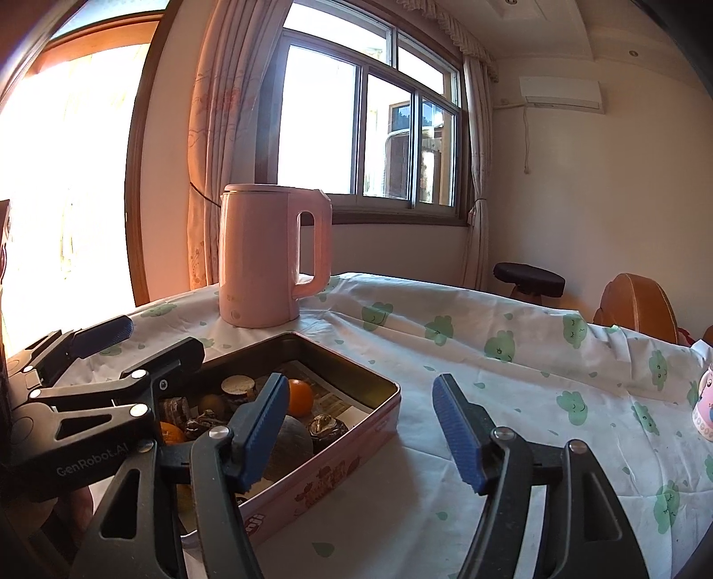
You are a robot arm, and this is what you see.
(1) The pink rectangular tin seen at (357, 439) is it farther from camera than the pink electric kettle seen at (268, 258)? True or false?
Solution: false
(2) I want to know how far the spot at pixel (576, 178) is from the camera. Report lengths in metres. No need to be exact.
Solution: about 1.56 m
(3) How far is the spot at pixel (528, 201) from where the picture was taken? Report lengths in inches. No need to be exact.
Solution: about 77 in
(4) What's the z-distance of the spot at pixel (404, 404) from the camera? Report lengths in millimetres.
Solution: about 255 mm
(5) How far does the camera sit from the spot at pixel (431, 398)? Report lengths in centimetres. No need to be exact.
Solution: about 26 cm
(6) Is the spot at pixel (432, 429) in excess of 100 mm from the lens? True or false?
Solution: true
